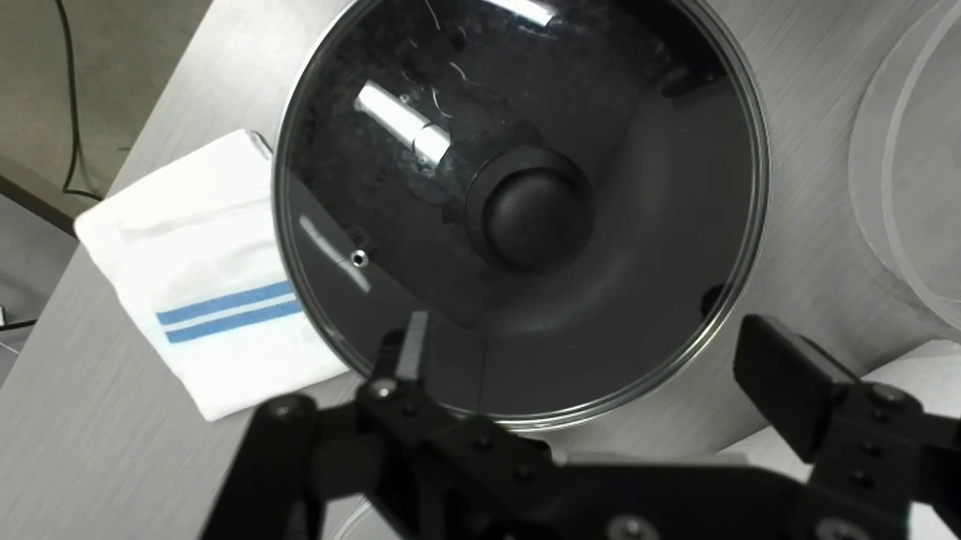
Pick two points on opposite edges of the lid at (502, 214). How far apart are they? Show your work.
Real size ≈ 23.9 cm
Endpoints: (276, 214), (763, 214)
Size in the image = 763 - 276 = 487 px
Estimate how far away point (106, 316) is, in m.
0.388
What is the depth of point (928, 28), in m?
0.323
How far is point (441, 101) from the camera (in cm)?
26.7
